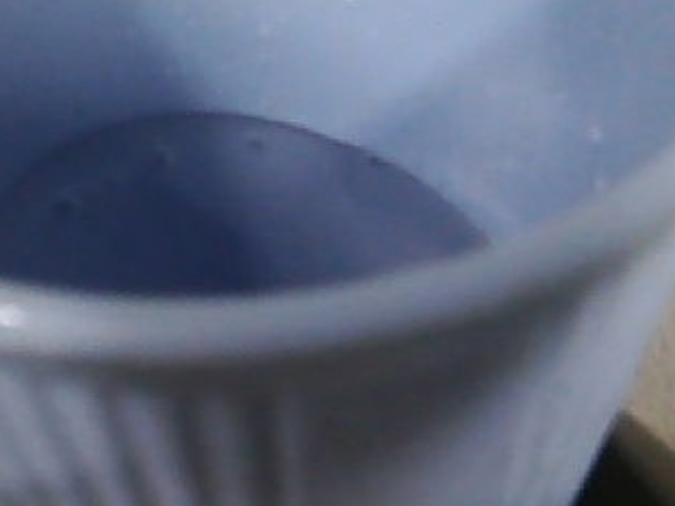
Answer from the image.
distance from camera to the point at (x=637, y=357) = 0.08 m
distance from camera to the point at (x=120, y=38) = 0.12 m
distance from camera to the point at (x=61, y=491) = 0.07 m
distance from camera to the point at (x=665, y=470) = 0.10 m
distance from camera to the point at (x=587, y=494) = 0.10 m
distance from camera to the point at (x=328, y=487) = 0.07 m
